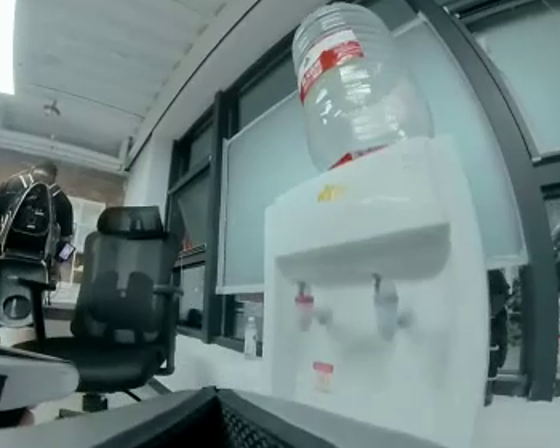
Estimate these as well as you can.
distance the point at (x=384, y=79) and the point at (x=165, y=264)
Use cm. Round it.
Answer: around 104 centimeters
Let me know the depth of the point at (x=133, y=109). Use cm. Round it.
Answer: around 239 centimeters
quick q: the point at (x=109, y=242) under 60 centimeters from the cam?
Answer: nope
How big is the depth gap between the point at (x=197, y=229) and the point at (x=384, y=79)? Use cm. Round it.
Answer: around 164 centimeters
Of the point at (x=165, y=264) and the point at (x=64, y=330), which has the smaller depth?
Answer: the point at (x=165, y=264)
